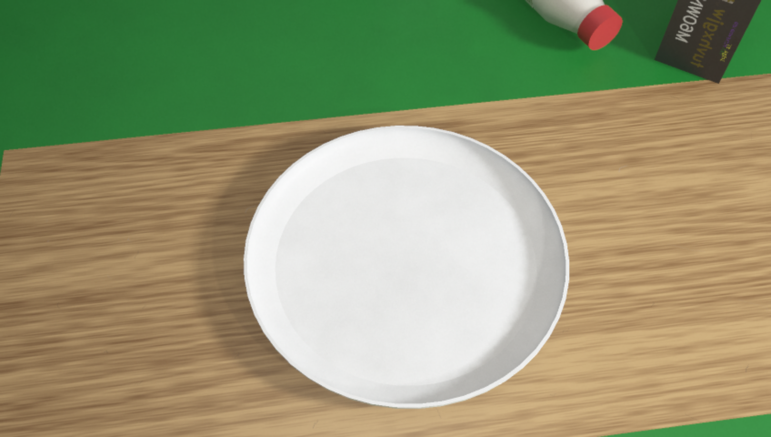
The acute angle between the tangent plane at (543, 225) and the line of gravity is 60 deg.
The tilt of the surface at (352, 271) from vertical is 90 deg.
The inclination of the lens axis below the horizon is 57 deg.
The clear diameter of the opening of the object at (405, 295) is 193 mm.
